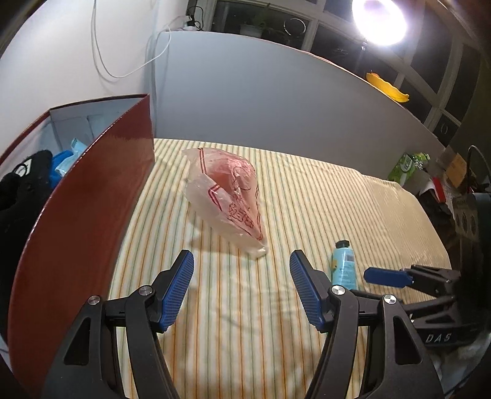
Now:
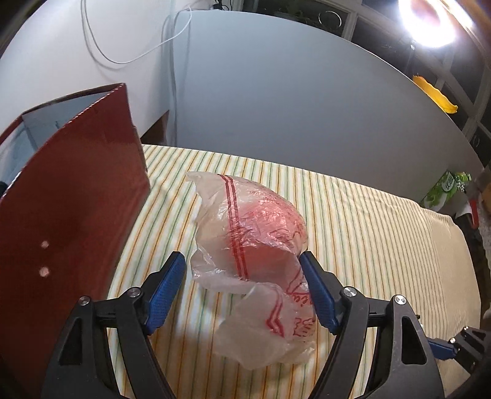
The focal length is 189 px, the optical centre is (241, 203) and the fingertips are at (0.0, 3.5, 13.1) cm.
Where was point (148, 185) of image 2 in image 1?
[154, 159]
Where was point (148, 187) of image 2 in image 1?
[154, 159]
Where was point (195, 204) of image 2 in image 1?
[185, 168]
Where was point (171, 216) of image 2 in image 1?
[170, 175]
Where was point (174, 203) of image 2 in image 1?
[171, 169]
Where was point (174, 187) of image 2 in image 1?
[170, 160]
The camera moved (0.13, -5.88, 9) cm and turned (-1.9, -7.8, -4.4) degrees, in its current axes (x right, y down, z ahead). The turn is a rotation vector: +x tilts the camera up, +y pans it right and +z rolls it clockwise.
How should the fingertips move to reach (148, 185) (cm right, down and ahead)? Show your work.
Same point in image 1: (154, 159)
Lens distortion: too large to triangulate
Estimated depth ≈ 14.7 cm
Right of the camera ≈ -7.9 cm
Down from the camera ≈ -1.5 cm
Offset = (right, down, depth) − fingertips = (-7.9, -1.5, 14.7) − (0.0, 3.5, 13.1) = (-7.9, -5.0, 1.6) cm
Between the fingers? no
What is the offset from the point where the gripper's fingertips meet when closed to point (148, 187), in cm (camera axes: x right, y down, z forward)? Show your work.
Same point in image 1: (154, 159)
Lens distortion: too large to triangulate
Estimated depth ≈ 14.4 cm
Right of the camera ≈ -7.9 cm
Down from the camera ≈ -1.4 cm
Offset = (right, down, depth) − fingertips = (-7.9, -1.4, 14.4) − (0.0, 3.5, 13.1) = (-7.9, -4.9, 1.3) cm
Between the fingers? no
